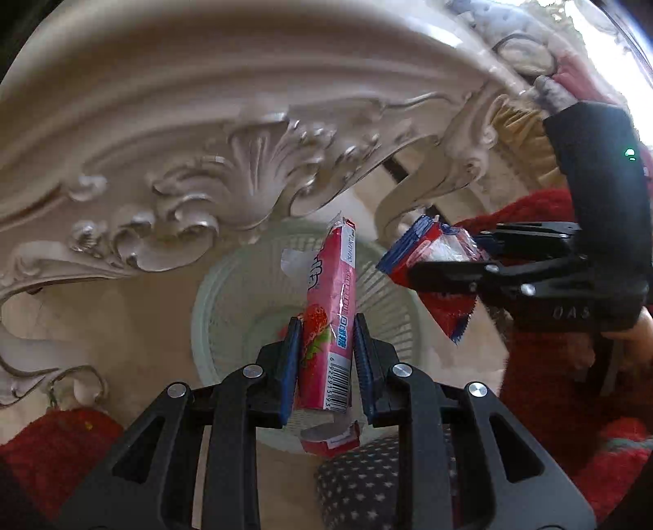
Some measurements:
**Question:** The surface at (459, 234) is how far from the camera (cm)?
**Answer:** 14.2 cm.

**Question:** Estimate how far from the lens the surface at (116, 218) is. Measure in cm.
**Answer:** Close to 10.8 cm.

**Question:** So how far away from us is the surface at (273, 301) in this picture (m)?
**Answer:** Looks like 0.385 m.

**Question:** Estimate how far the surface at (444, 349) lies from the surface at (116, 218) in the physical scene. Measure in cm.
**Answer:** Best guess: 65.3 cm.

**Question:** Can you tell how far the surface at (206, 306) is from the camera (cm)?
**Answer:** I'd say 22.3 cm.

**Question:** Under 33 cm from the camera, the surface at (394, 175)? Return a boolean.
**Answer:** False

